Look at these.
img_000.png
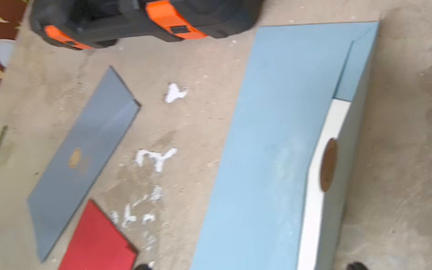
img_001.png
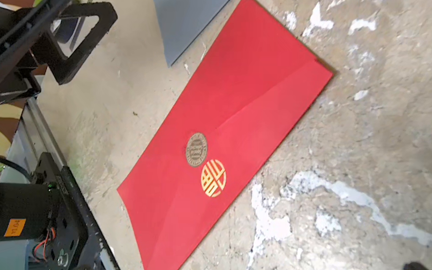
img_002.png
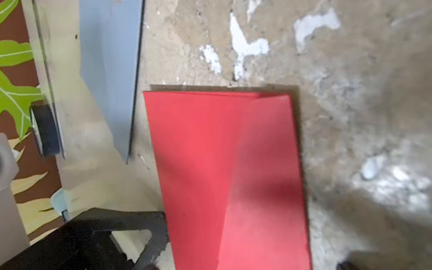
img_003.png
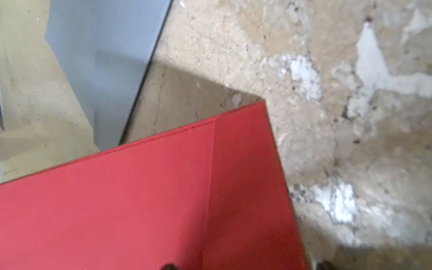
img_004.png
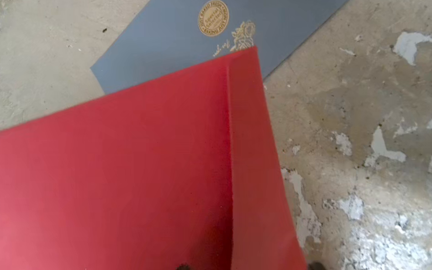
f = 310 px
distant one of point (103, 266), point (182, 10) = Point (182, 10)
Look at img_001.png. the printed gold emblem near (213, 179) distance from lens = 23.5 cm
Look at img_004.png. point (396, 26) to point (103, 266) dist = 17.8 cm
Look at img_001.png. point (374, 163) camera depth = 15.5 cm
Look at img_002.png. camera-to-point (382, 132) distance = 7.4 cm
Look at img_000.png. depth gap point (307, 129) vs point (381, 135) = 3.2 cm
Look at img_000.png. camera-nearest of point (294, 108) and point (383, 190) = Point (383, 190)
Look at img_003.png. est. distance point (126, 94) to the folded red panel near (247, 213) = 9.4 cm
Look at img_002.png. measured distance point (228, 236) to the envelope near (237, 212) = 1.6 cm
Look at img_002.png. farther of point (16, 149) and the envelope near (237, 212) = Point (16, 149)
